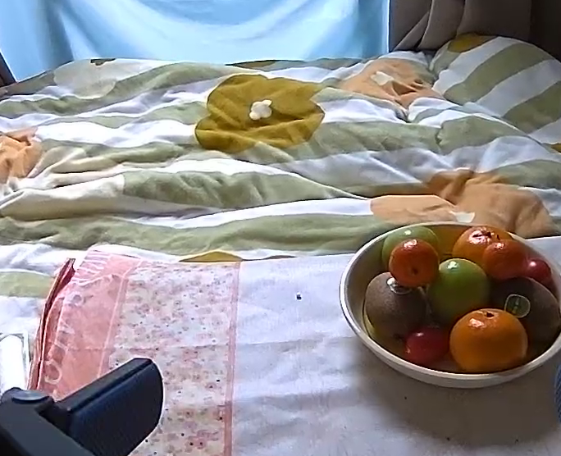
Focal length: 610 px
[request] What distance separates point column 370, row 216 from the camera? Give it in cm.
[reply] ~93.7 cm
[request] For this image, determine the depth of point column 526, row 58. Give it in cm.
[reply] ~125.9 cm
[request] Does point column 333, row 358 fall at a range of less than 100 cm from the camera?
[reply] yes
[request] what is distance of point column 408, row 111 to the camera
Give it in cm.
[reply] ~125.0 cm
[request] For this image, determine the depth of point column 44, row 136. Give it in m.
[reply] ~1.230 m
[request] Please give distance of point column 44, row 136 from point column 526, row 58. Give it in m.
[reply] ~1.072 m
